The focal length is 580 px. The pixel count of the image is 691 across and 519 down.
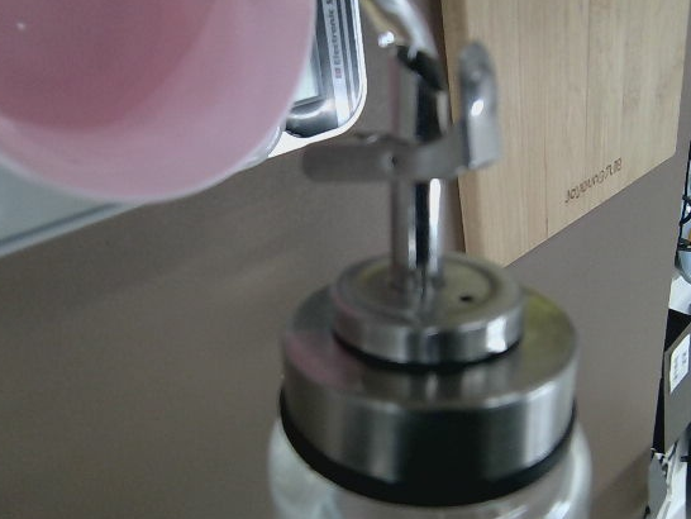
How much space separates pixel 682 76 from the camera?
1.540 ft

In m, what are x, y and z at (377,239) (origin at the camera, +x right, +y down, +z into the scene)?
(0.018, -0.011, 0.330)

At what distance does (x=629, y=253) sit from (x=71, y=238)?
464mm

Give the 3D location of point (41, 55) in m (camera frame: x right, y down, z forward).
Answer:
(-0.086, -0.058, 0.169)

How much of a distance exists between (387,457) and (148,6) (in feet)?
0.470

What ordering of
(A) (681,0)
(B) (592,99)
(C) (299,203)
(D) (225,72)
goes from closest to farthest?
(D) (225,72) < (C) (299,203) < (B) (592,99) < (A) (681,0)

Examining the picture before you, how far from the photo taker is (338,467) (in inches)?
6.53

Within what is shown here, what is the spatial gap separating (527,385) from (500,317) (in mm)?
21

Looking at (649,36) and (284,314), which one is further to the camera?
(649,36)

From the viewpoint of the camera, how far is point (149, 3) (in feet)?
0.555

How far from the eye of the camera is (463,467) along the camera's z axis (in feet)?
0.511

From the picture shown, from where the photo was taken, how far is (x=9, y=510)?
0.250 m

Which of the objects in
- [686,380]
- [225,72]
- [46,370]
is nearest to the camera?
[225,72]

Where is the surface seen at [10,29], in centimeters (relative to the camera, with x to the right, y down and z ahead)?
(-9.2, -6.3, 16.4)

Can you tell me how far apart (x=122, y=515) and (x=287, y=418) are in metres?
0.152

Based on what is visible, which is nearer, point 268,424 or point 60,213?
point 60,213

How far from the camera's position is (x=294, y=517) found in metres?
0.186

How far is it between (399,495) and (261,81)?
11.3 cm

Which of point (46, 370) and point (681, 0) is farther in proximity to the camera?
point (681, 0)

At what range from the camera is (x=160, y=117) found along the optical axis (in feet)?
0.501

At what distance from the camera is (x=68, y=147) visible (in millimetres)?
134

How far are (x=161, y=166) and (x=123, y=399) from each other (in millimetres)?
170

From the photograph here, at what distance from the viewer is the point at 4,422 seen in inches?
9.36
